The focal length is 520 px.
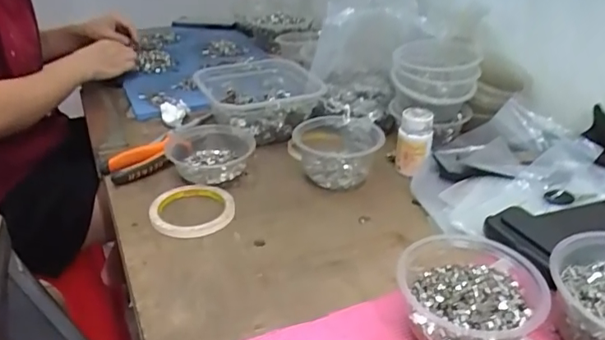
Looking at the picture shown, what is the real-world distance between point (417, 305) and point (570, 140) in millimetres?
399

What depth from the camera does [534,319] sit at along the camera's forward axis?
1.250 ft

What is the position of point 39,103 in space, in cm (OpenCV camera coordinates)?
(-50.9, -12.8, 99.5)

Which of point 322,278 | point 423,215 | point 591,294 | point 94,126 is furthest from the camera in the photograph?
point 94,126

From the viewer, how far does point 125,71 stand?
103.3 centimetres

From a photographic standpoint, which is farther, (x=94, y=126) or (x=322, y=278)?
(x=94, y=126)

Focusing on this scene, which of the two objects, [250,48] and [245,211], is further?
[250,48]

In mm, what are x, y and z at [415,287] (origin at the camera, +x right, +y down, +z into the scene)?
(97, 100, 441)

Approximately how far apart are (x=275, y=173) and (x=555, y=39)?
0.488 metres

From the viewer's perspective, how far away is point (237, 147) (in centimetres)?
75.9

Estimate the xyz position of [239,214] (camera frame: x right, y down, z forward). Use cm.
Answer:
(-7.5, 5.3, 61.5)

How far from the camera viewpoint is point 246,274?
52.3 cm

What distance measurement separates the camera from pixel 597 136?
27.13 inches

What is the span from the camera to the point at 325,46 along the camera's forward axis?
802 mm

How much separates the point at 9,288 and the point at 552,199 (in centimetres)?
71.9

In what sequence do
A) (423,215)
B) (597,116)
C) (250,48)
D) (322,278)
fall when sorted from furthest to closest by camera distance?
(250,48) → (597,116) → (423,215) → (322,278)

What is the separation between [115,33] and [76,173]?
0.298m

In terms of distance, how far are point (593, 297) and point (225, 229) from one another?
14.38 inches

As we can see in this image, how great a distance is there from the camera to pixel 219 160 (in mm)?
669

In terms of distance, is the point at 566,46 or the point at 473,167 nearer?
the point at 473,167

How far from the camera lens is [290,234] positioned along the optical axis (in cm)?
57.2

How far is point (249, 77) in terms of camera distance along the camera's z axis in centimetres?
85.6

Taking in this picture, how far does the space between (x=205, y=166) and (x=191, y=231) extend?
11.9cm
